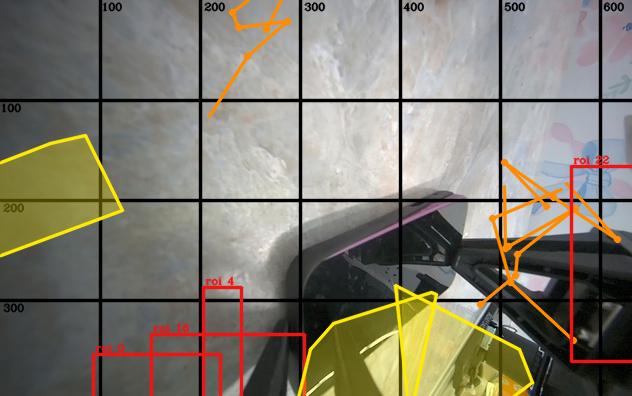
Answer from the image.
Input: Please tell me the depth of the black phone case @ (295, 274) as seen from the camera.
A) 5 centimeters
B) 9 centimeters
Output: B
